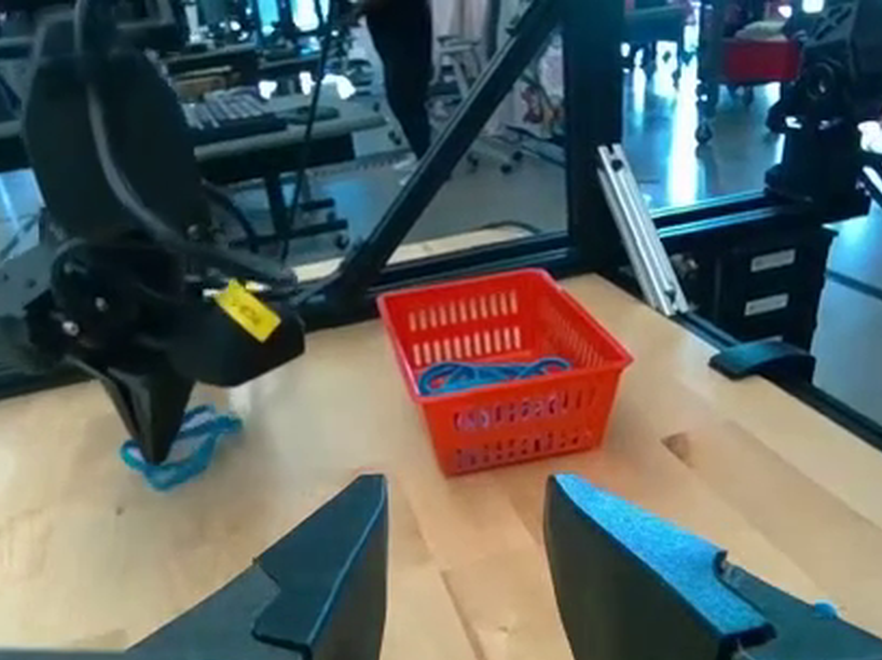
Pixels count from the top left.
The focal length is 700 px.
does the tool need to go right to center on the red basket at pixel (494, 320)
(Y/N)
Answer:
Y
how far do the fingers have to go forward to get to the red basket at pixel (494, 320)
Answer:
369 mm or so.
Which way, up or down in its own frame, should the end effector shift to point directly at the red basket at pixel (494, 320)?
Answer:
Move down.
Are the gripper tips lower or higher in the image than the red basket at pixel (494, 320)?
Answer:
In the image, the gripper tips appear lower than the red basket at pixel (494, 320).
